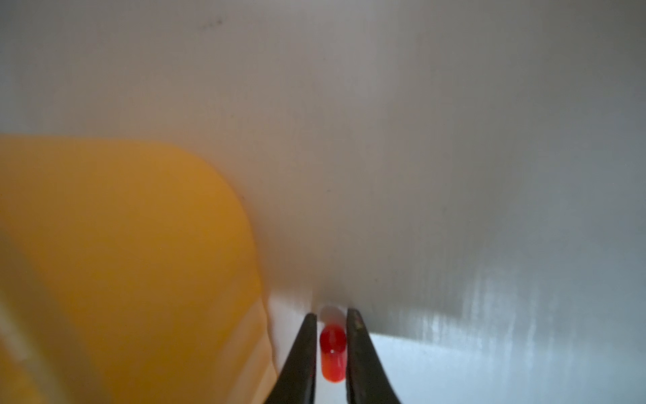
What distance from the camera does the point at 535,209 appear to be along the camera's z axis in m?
0.071

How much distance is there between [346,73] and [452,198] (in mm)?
53

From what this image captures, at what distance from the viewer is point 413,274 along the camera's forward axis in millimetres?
87

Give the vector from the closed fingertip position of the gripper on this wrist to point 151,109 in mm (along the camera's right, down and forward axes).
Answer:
(-77, -86, 2)

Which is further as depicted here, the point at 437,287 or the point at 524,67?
the point at 437,287

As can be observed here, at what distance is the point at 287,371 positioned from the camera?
0.215ft

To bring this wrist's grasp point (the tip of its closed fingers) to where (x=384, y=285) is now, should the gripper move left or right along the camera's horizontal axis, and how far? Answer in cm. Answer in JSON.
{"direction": "right", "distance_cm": 2.2}

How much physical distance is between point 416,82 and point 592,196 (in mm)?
60

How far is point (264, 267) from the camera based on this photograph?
10.5cm

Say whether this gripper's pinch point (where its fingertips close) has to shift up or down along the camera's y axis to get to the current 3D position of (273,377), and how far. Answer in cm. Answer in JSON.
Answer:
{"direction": "down", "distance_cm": 3.1}

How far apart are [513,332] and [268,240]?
99mm

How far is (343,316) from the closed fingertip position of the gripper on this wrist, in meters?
0.008

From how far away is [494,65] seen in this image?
2.54 inches

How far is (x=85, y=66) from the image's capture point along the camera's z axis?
10.1 cm

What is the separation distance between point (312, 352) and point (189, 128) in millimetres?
95

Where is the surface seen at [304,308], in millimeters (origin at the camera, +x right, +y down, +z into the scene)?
(-11, 48, 105)

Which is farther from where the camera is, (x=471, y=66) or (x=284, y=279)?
(x=284, y=279)

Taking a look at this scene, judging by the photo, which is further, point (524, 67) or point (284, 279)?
point (284, 279)

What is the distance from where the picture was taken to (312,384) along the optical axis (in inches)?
3.09

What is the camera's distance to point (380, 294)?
93 millimetres

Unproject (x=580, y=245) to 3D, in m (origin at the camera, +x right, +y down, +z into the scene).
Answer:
(0.078, 0.014, 0.070)

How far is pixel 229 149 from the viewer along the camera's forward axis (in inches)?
3.70

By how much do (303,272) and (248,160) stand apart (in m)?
0.051

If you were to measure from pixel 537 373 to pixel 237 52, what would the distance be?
0.156 metres

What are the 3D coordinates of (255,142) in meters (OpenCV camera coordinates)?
(-0.029, -0.021, 0.090)
